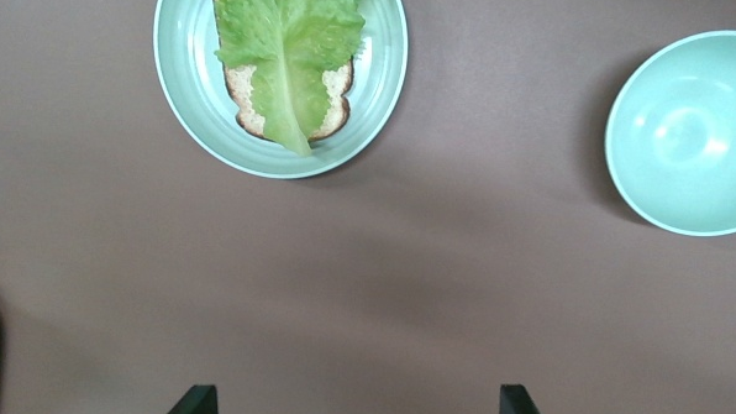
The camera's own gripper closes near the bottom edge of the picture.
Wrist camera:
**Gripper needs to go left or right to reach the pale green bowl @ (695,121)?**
right

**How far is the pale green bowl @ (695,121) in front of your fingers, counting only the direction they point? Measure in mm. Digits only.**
197

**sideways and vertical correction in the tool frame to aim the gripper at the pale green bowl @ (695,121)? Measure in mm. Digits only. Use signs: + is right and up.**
(235, 114)

